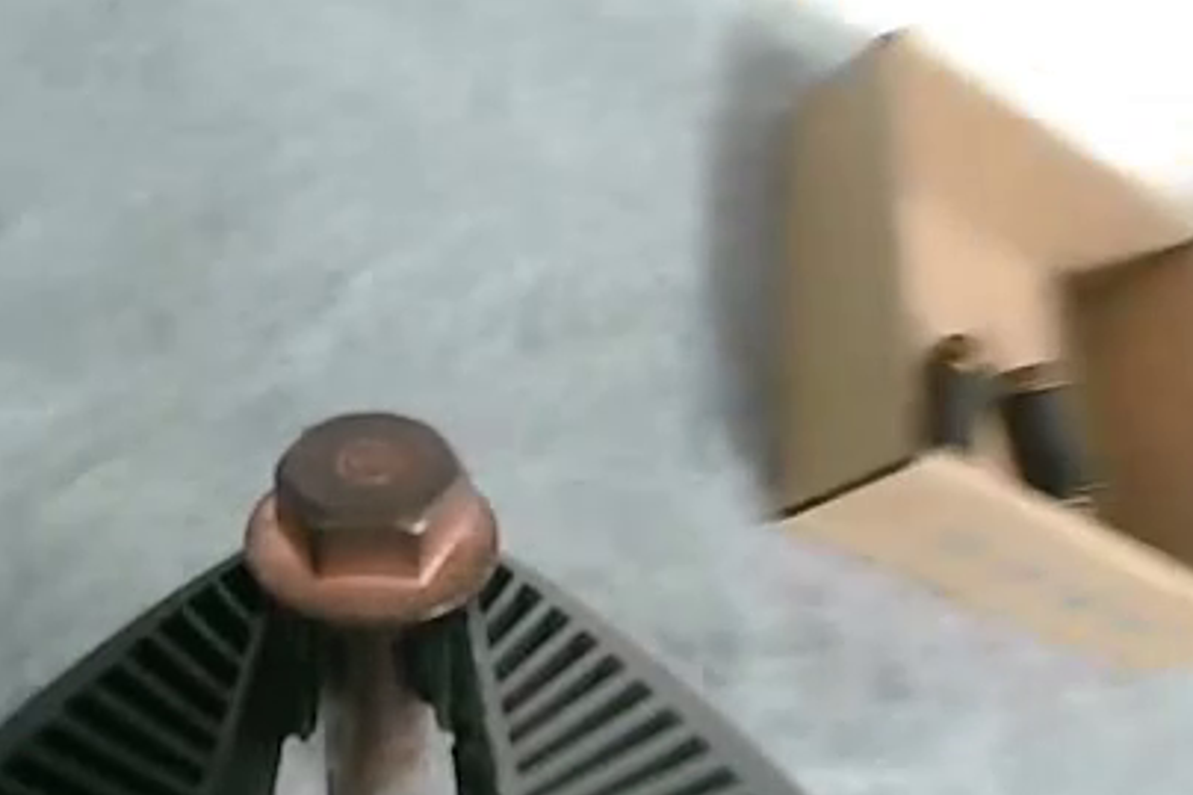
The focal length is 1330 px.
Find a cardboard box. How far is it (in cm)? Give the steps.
Position in the image: (940, 214)
Endpoints: (1035, 122), (1035, 630)
Size in the image = 630 − 122 = 508 px
Actual size ≈ 16.1 cm
Distance = focal length × actual size ÷ size in the image = 1330 × 16.1 ÷ 508 = 42.2 cm
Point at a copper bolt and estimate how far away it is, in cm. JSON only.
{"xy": [376, 533], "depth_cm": 11.3}
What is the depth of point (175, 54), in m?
0.327
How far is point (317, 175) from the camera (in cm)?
33.4
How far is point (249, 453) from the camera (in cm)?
29.2
